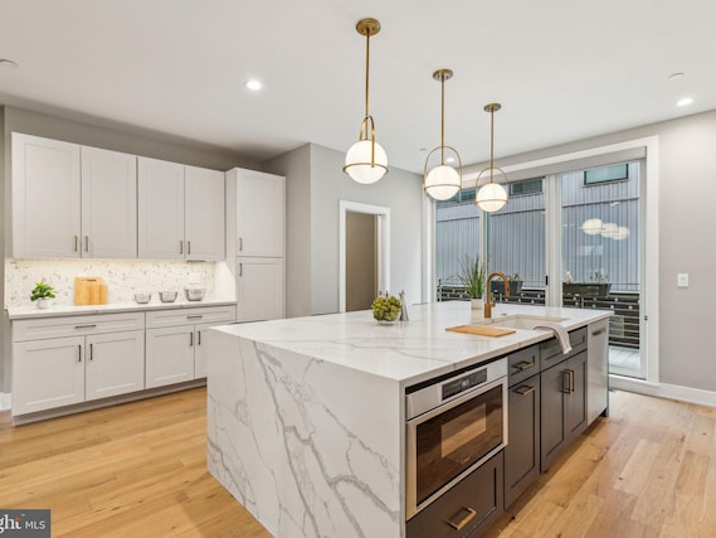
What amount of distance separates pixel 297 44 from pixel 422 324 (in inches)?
78.0

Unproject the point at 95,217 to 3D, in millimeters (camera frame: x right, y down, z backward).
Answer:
(-2488, -488, -3723)

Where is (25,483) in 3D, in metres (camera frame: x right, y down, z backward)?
(-1.95, 1.26, -2.32)

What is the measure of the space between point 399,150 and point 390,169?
2.30 feet

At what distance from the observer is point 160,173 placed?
410cm

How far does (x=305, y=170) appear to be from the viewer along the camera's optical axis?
4550 millimetres

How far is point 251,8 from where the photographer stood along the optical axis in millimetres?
2186

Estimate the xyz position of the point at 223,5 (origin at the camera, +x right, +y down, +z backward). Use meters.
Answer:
(-0.74, -1.46, -2.16)

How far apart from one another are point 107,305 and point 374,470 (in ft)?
11.8

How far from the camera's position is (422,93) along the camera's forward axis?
3.22 m

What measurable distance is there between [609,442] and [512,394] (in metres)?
1.51

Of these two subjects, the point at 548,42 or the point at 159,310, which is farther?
the point at 159,310

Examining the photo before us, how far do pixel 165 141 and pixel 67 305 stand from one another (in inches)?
78.3

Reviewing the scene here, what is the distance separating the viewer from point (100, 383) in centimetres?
352

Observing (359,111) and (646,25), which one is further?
(359,111)

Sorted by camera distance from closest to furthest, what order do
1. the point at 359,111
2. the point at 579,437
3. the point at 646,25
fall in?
the point at 646,25, the point at 579,437, the point at 359,111

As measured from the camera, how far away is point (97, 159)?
373 cm

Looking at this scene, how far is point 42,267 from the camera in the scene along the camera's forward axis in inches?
147

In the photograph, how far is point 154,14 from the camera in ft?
7.33

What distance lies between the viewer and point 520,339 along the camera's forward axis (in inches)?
76.8

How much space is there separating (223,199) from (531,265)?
12.6ft

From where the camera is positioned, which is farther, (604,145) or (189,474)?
(604,145)

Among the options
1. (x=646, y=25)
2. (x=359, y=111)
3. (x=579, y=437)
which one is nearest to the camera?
(x=646, y=25)
